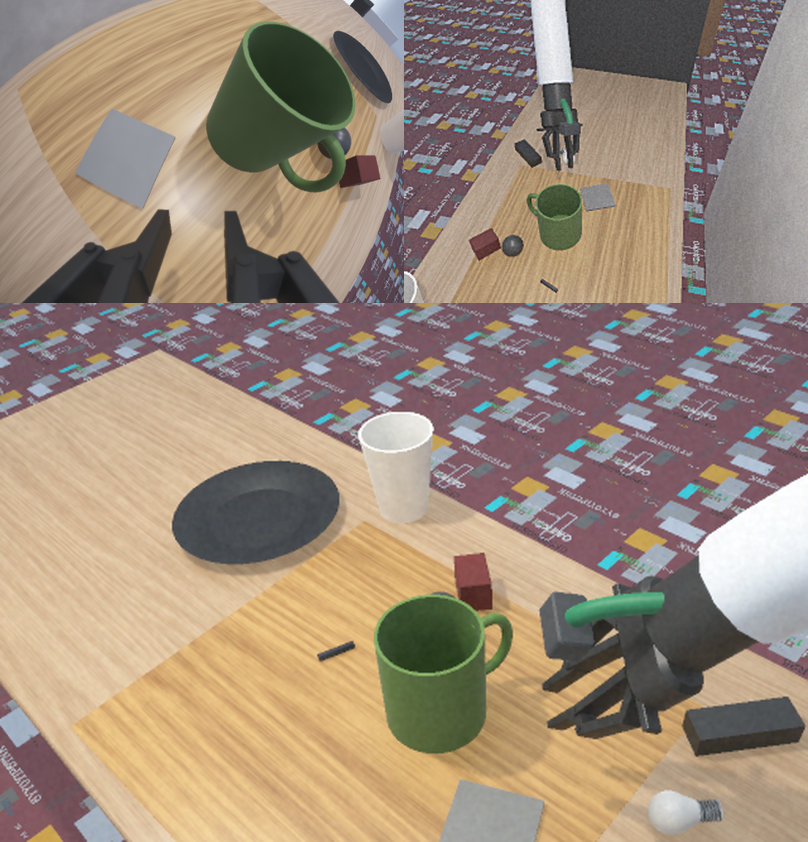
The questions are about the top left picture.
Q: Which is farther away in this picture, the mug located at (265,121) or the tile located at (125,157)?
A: The tile.
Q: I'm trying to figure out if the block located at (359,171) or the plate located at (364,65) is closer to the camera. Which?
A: The block.
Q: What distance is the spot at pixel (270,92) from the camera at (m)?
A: 0.093 m.
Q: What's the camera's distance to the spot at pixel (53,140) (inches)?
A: 6.4 in.
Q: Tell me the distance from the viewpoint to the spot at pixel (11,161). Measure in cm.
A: 14.5 cm.
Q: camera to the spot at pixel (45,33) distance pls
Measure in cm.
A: 31.7 cm.
